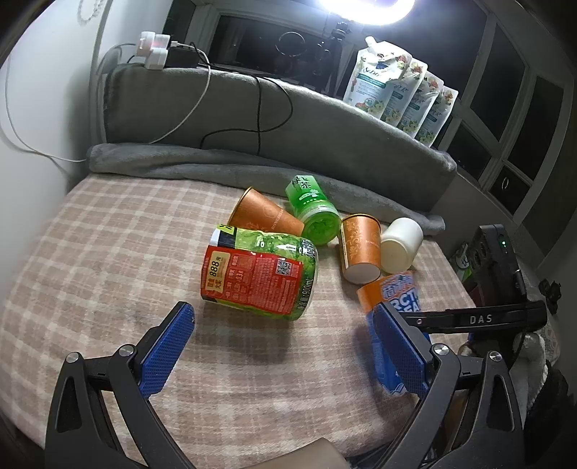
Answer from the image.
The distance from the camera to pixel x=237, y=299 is 183mm.
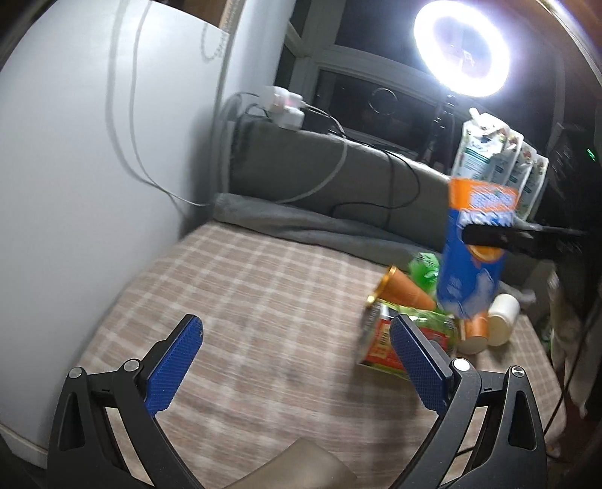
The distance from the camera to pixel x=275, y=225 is 423mm.
